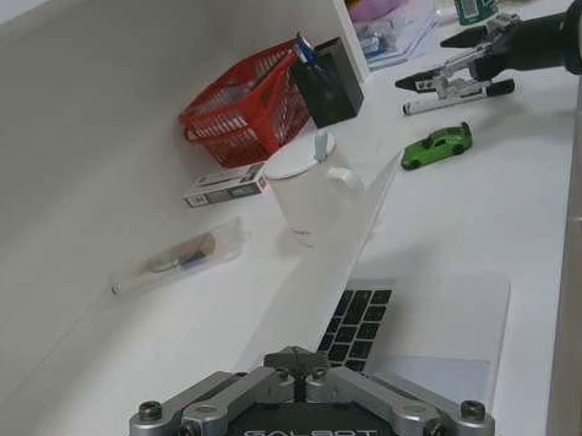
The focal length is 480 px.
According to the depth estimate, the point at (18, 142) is 61.3 cm from the camera.
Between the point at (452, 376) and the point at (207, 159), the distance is 65.1 cm.
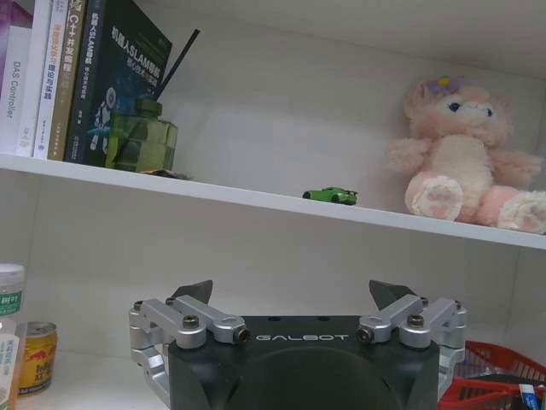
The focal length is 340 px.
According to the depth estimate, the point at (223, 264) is 65.1 cm from the camera.
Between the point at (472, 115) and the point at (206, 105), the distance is 46.7 cm.
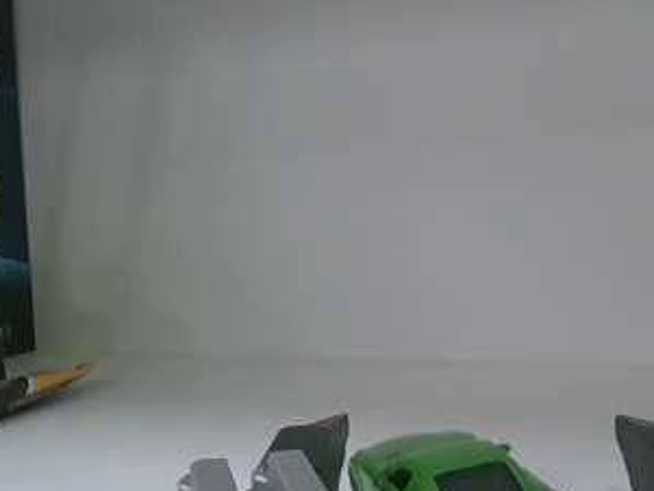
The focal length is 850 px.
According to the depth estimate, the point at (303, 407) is 34.1 cm from the camera.
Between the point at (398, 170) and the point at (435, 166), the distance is 1.8 cm.
